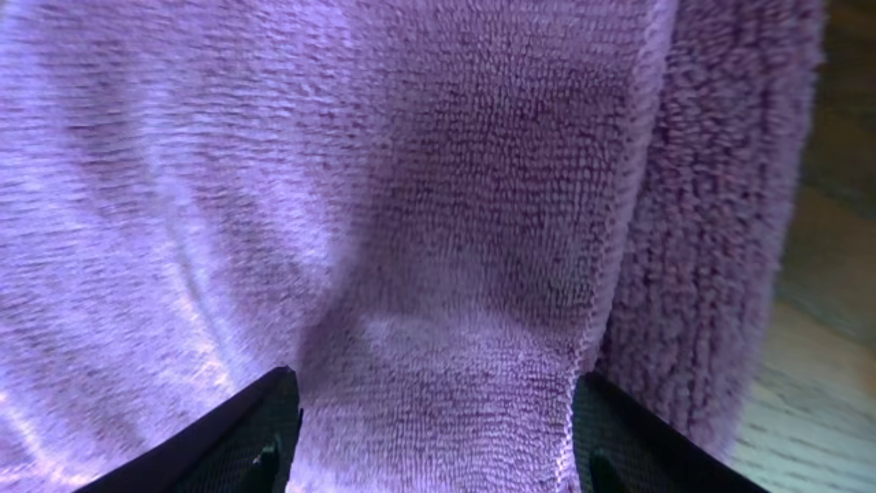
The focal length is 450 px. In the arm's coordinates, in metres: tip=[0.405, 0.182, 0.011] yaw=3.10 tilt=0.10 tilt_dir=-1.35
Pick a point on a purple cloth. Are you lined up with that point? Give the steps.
Purple cloth: pixel (435, 199)
Going straight down, the gripper lands at: (434, 374)
Error right in the picture ≈ 0.000 m
Error up in the picture ≈ 0.042 m
Picture right, in the arm's axes = (cos(yaw), sin(yaw)) = (cos(3.10), sin(3.10)) = (-0.999, 0.042)
Picture up, in the arm's axes = (-sin(yaw), cos(yaw)) = (-0.042, -0.999)
Move = error right × picture right + error up × picture up = 0.000 × (-0.999, 0.042) + 0.042 × (-0.042, -0.999) = (-0.002, -0.042) m
New position = tip + move = (0.405, 0.182) + (-0.002, -0.042) = (0.403, 0.140) m
Length of the move = √((-0.002)² + (-0.042)²) = 0.042 m
Lined up (within 0.02 m)? 0.042 ≥ 0.02, so no
